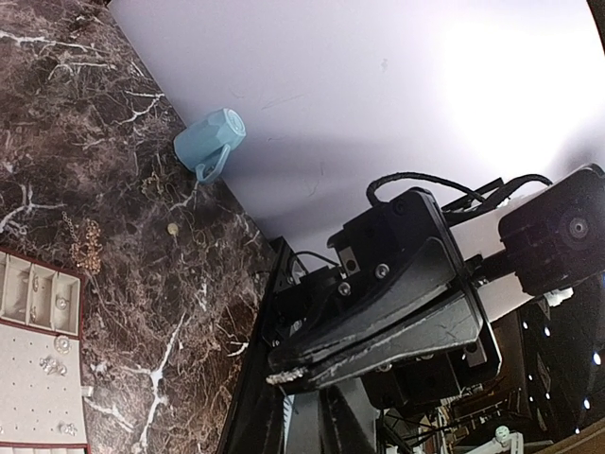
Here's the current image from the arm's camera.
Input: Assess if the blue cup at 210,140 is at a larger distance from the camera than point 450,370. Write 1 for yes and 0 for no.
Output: 1
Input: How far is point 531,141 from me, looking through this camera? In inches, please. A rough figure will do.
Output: 23 inches
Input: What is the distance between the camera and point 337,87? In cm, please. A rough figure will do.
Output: 60 centimetres
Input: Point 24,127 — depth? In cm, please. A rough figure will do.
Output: 26 centimetres
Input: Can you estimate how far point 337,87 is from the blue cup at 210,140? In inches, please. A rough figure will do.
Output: 11 inches
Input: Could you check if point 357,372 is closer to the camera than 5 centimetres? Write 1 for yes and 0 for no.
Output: 0
